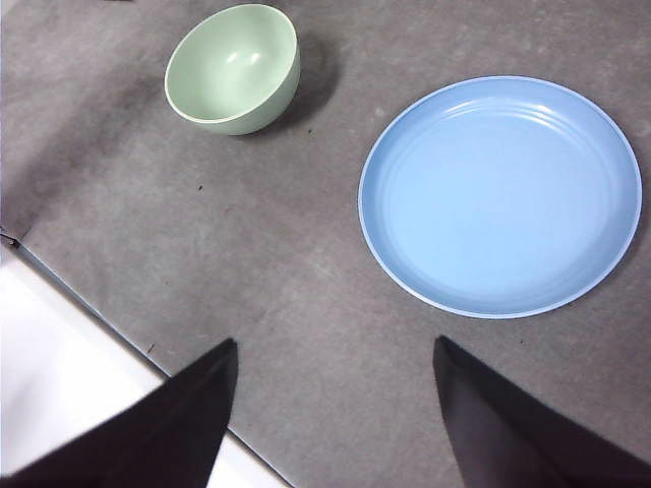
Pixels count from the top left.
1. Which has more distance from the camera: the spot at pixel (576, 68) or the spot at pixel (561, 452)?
The spot at pixel (576, 68).
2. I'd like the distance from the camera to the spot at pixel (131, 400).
39.5 cm.
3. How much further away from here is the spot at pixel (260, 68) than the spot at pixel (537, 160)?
11.5 cm.
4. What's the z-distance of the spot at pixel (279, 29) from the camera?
44.3 cm.
